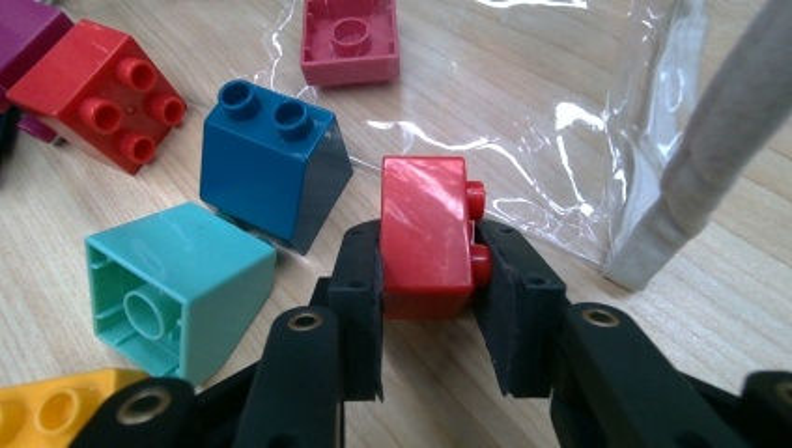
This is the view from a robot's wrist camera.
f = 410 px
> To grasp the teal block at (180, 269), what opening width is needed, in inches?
Roughly 1.6 in.
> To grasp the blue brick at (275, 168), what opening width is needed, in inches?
Roughly 1.5 in.
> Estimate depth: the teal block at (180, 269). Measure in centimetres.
Roughly 9.0 cm.
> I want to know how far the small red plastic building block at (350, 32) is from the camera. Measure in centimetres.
Roughly 13.9 cm.
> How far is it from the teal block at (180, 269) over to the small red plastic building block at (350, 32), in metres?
Roughly 0.096 m.
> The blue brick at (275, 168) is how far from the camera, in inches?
Roughly 4.0 in.
